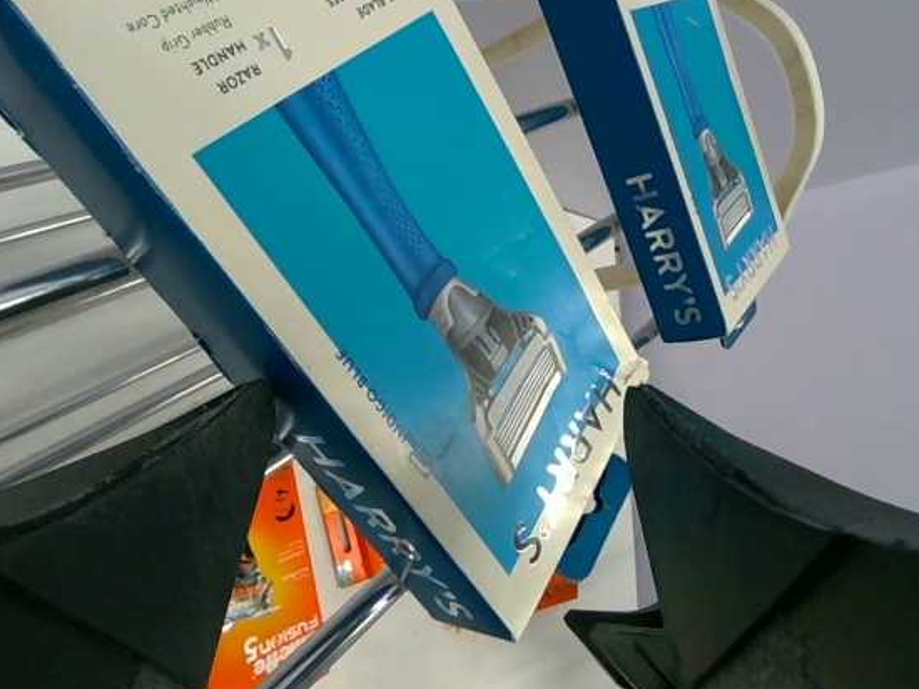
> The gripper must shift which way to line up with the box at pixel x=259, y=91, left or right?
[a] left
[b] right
[a] left
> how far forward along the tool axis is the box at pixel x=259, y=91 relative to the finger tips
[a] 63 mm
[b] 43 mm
[b] 43 mm
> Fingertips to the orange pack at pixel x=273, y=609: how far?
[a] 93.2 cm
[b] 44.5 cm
[b] 44.5 cm
